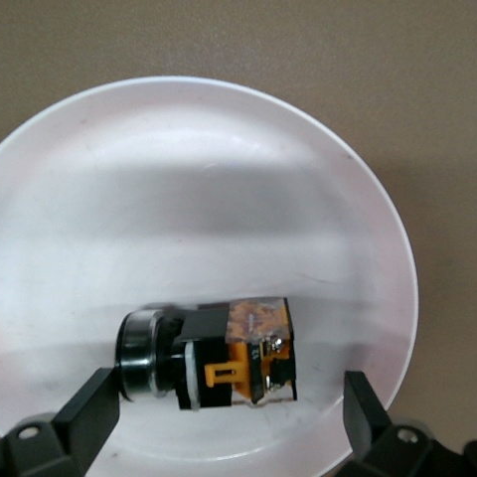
L/R of the plate seen at (x=178, y=179) w.r.t. gripper: left
lateral gap to the switch seen at (x=213, y=358): left 6 millimeters
